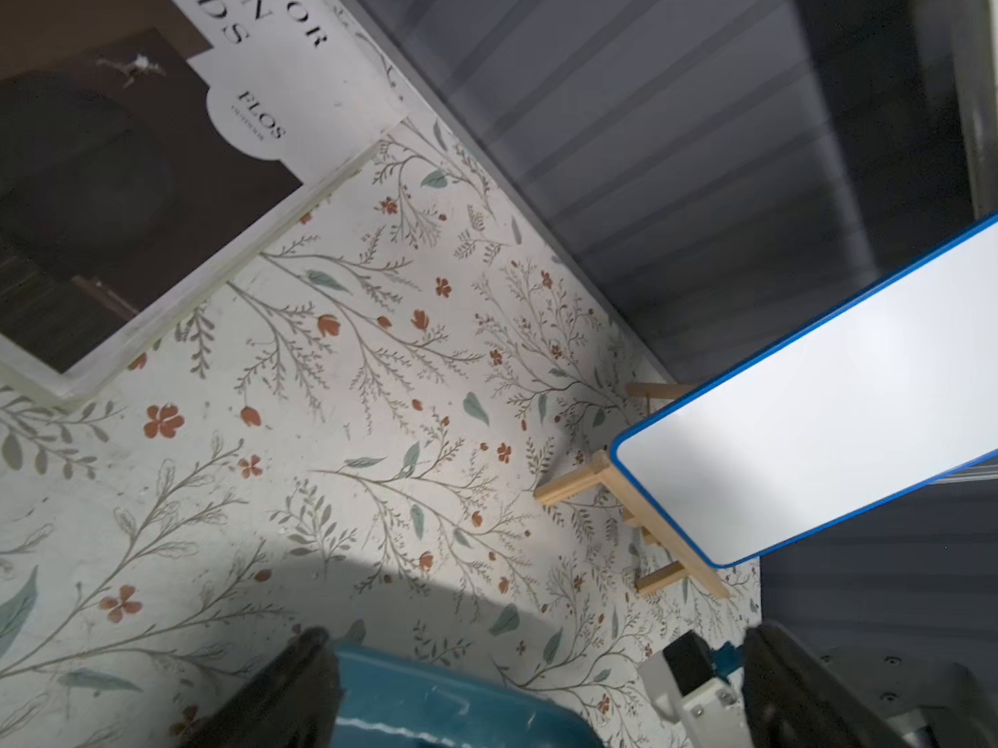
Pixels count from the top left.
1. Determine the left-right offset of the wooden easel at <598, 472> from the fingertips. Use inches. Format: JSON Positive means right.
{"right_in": 1.9}
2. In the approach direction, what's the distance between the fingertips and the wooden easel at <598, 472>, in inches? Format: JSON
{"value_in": 9.0}
